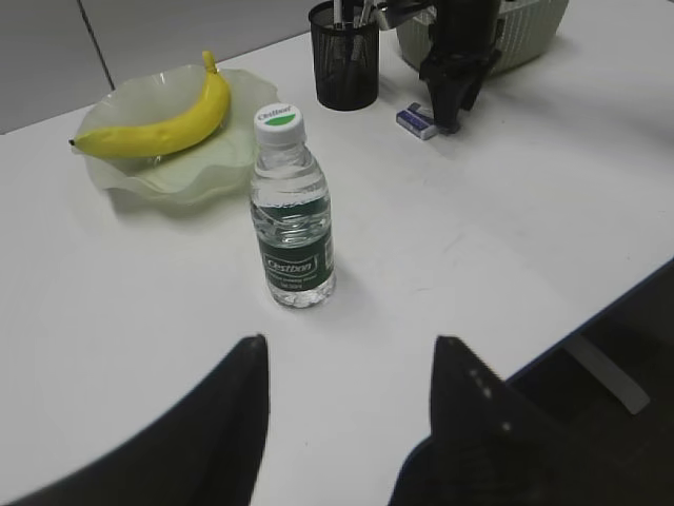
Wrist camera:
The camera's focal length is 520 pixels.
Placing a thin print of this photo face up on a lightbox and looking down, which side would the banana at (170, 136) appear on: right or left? left
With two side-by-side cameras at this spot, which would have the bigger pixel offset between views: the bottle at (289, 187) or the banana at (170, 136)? the bottle
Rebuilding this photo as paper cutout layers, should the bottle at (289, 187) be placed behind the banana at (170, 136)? no
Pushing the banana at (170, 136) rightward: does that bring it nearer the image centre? yes
